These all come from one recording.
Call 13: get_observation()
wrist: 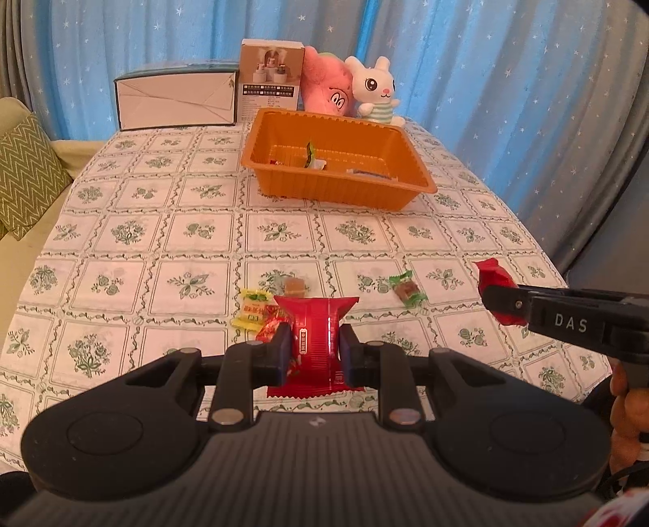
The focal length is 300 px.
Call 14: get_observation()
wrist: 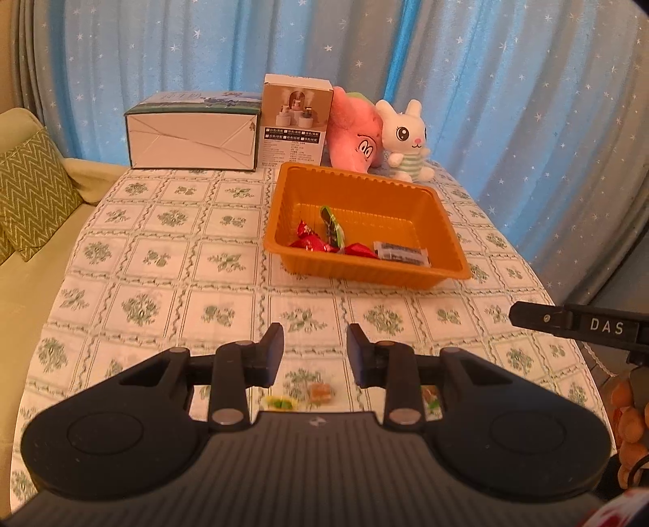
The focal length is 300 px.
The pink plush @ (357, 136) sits 23.5 inches from the camera.
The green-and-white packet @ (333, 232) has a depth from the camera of 17.2 inches.
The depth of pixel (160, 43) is 26.6 inches.
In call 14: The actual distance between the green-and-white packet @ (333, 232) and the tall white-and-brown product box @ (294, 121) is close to 10.5 inches.
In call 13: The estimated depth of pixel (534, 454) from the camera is 1.5 inches.
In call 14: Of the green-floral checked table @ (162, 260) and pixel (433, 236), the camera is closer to the green-floral checked table @ (162, 260).
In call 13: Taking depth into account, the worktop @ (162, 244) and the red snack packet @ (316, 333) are 10.8 inches apart.
